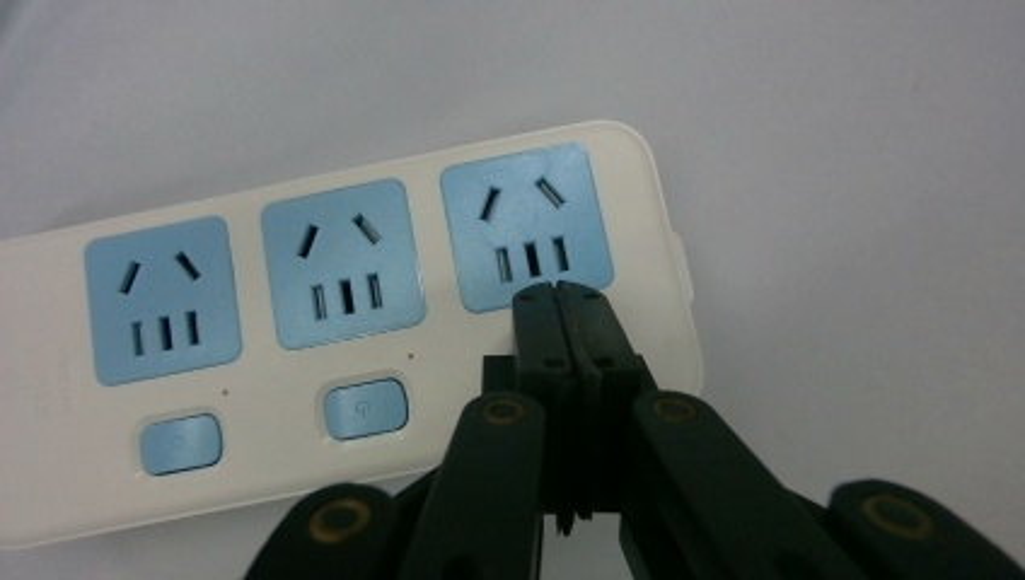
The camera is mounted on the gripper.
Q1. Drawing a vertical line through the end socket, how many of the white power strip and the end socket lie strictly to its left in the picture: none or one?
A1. One

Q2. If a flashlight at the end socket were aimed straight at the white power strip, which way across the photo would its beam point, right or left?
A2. Left

